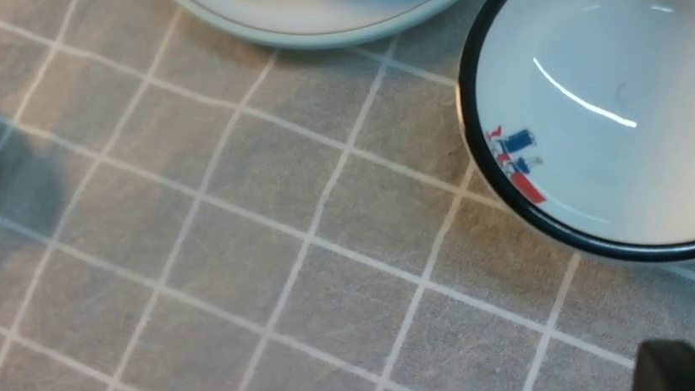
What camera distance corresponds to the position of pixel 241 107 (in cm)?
32.3

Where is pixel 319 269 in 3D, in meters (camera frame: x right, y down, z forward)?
(-0.011, 0.029, 0.297)

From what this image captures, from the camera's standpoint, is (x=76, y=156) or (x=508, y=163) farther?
(x=76, y=156)

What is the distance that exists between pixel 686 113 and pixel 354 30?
127mm

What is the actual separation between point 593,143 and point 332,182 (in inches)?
4.03

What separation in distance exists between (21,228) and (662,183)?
0.254 m

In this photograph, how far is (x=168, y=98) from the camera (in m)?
0.333

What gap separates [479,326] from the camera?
0.277 m

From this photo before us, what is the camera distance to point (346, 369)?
28.5 centimetres

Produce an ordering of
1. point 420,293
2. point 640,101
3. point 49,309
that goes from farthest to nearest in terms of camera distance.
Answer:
1. point 49,309
2. point 420,293
3. point 640,101

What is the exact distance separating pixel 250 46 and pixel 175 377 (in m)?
0.138

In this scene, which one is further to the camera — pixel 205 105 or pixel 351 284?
pixel 205 105

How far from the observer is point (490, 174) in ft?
0.780

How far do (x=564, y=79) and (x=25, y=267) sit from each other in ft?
0.744

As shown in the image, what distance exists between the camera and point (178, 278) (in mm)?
310

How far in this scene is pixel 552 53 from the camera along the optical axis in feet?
0.874

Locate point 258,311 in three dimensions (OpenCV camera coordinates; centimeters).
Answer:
(-3.4, 4.4, 29.8)

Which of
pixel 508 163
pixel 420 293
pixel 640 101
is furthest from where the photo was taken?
pixel 420 293

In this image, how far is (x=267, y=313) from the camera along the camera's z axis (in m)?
0.297

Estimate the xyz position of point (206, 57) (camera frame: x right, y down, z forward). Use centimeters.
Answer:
(-5.9, -5.9, 33.3)

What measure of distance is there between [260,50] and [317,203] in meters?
0.073

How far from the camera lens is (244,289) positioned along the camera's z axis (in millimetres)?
302

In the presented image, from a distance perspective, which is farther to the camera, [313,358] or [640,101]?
[313,358]
